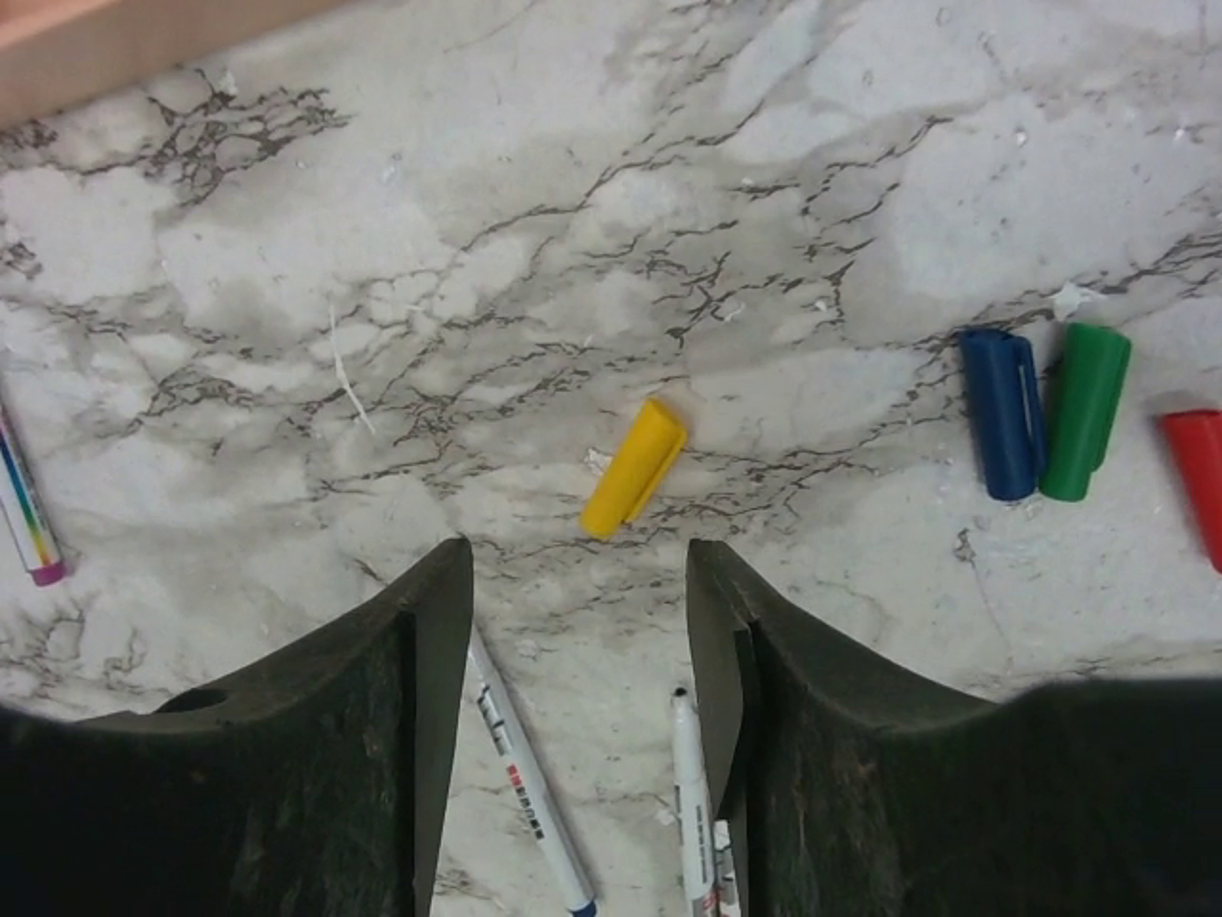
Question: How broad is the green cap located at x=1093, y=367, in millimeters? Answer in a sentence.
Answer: The breadth of the green cap located at x=1093, y=367 is about 13 mm.

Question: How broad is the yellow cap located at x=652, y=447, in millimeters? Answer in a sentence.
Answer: The breadth of the yellow cap located at x=652, y=447 is about 14 mm.

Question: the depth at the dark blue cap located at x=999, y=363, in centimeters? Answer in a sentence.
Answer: The distance from the camera to the dark blue cap located at x=999, y=363 is 17.2 cm.

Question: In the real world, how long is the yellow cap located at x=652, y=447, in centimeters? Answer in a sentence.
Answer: Along its longest axis, the yellow cap located at x=652, y=447 measures 4.1 cm.

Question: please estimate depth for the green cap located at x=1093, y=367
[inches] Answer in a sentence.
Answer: The green cap located at x=1093, y=367 lies at roughly 6.6 in from the camera.

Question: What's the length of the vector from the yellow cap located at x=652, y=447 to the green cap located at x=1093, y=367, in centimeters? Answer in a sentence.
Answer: The straight-line distance between the yellow cap located at x=652, y=447 and the green cap located at x=1093, y=367 is 10.4 cm.

